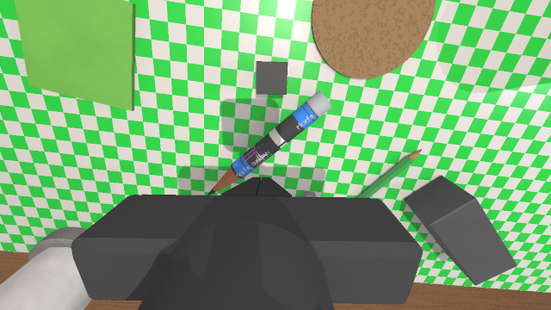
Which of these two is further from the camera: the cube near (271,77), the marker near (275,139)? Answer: The marker
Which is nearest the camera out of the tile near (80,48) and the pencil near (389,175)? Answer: The tile
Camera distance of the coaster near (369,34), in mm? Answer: 166 mm
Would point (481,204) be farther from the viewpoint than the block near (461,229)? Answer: Yep
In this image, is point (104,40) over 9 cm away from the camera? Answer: Yep
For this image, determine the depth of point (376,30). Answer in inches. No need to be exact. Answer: 7 in
